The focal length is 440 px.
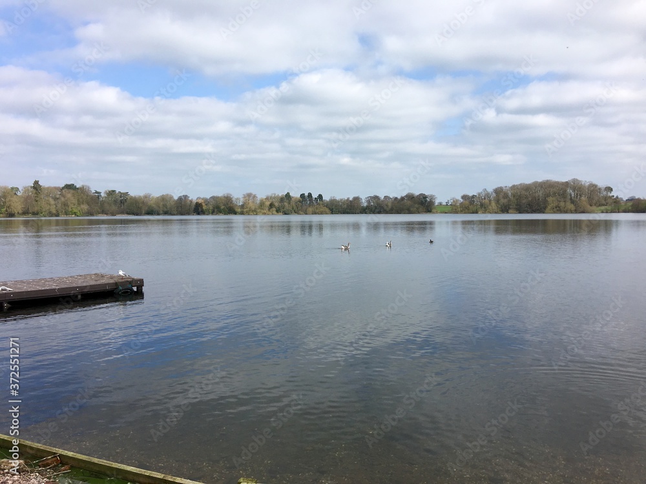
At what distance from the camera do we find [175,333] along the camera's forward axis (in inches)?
614

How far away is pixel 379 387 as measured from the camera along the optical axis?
1066 cm

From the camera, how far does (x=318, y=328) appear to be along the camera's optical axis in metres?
15.9

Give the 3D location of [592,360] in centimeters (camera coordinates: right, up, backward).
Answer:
(752, -331, -1237)

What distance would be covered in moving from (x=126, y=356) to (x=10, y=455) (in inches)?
245

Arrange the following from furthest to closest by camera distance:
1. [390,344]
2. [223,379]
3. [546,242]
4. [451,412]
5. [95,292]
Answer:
[546,242]
[95,292]
[390,344]
[223,379]
[451,412]

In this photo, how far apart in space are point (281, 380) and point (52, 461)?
5.43 m

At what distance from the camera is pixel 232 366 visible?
40.1 ft

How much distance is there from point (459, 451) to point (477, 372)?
3.83 metres

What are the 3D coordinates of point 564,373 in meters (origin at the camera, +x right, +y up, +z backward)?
(6.25, -3.40, -11.46)

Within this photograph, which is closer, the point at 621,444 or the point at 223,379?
the point at 621,444

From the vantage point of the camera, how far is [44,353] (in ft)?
45.1

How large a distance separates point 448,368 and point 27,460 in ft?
30.7

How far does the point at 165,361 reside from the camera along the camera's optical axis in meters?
12.6

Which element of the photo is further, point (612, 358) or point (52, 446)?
point (612, 358)

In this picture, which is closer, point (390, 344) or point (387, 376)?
point (387, 376)

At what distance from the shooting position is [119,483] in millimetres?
6254

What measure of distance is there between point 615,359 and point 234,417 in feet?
34.7

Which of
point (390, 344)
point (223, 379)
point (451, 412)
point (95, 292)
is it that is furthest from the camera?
point (95, 292)

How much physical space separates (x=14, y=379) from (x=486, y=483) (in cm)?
1137

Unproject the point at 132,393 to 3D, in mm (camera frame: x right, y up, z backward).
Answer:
(-4524, -3603, -10523)

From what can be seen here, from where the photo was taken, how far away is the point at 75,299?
2223 cm

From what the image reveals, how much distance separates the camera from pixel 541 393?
10.3 m
